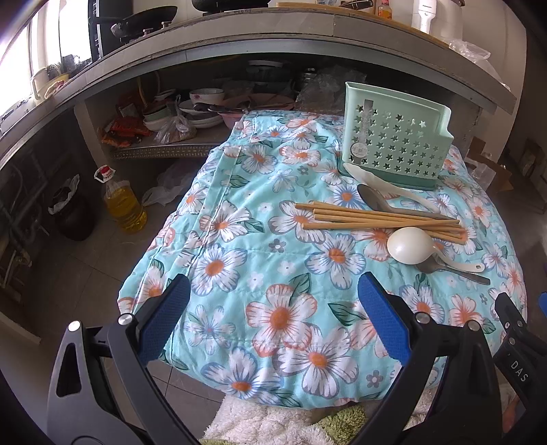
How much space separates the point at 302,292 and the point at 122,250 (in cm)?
96.8

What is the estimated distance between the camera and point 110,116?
65.9cm

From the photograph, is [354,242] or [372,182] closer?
[354,242]

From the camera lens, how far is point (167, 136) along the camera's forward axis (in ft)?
2.212

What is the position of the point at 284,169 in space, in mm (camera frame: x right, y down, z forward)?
(14, -70, 299)

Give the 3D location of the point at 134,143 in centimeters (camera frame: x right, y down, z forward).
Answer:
(-60.2, -31.7, 71.7)

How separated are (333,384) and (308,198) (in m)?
0.223

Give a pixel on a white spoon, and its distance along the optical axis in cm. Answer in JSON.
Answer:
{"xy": [370, 178], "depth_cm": 27.3}

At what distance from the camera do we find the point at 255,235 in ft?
0.780

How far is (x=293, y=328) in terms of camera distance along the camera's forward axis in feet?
0.559

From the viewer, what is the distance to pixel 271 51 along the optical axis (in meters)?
0.381

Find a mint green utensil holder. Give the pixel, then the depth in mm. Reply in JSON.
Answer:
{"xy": [392, 136], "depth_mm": 243}

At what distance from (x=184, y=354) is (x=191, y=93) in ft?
2.721

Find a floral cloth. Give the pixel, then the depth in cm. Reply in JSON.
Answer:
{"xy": [273, 267], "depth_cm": 21.1}

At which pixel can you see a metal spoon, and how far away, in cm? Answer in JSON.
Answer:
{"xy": [376, 200], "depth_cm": 26.3}

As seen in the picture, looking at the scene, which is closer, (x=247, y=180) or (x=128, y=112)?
(x=247, y=180)

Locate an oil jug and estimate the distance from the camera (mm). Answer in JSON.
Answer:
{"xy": [123, 202], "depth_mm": 753}

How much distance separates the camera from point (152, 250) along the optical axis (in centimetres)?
23.4

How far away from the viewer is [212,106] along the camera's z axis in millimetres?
530

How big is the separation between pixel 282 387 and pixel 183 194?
965 millimetres

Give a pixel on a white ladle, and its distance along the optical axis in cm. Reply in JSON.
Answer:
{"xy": [410, 246], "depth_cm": 20.2}

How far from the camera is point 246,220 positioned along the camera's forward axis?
0.257 metres
